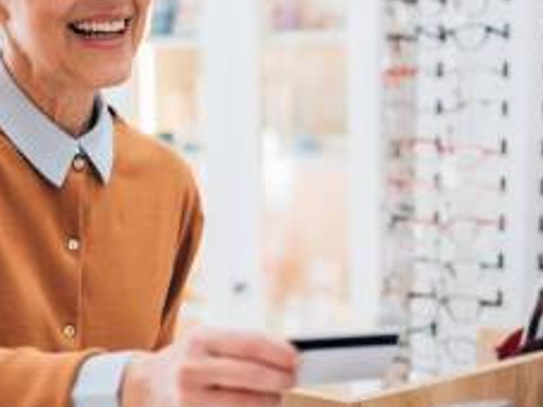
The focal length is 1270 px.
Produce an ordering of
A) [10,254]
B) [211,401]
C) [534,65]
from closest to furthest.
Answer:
[211,401] < [10,254] < [534,65]

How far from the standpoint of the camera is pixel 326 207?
337 centimetres

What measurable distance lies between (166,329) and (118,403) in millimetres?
592

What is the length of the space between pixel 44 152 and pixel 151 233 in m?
0.18

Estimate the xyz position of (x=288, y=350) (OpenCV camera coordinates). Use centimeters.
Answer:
(2, 13, 113)

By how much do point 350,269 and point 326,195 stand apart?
0.22 metres

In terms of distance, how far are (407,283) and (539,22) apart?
77 cm

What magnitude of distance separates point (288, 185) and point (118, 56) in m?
1.76

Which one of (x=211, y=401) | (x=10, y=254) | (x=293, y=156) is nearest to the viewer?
(x=211, y=401)

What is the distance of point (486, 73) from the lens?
109 inches

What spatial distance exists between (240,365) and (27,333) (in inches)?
21.5

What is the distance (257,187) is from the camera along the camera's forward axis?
3397 millimetres

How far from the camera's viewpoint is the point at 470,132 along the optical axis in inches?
111

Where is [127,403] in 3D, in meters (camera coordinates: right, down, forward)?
(-0.13, 0.19, 1.20)

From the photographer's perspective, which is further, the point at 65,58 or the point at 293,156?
the point at 293,156

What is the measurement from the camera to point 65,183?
167cm

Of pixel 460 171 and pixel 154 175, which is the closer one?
pixel 154 175

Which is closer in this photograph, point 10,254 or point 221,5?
point 10,254

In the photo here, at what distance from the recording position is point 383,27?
3088 millimetres

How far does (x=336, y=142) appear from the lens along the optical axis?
330 centimetres

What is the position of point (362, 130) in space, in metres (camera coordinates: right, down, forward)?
(0.22, -0.18, 3.12)

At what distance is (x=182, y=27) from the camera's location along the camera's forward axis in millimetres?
3619

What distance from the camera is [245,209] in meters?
3.38
